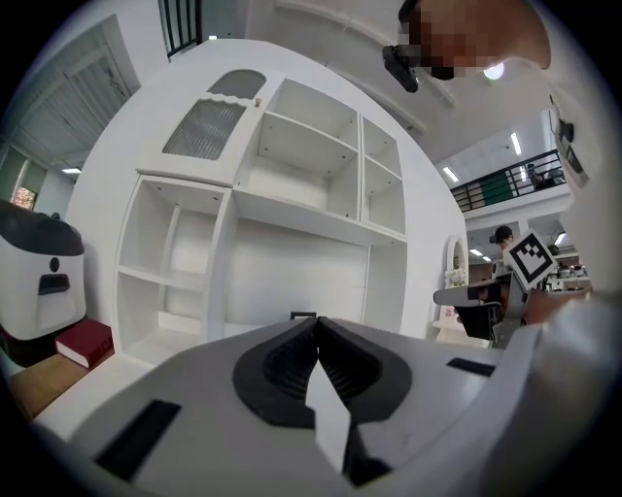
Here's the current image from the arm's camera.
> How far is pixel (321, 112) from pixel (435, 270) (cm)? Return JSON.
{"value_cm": 146.8}
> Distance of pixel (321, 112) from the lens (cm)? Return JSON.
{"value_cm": 60.8}
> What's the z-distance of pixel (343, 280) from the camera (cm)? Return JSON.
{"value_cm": 75.0}
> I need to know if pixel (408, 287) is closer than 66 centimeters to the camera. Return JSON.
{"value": false}
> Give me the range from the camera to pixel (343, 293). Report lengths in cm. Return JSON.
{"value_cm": 73.9}
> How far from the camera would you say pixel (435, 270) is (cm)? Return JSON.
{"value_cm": 107.0}
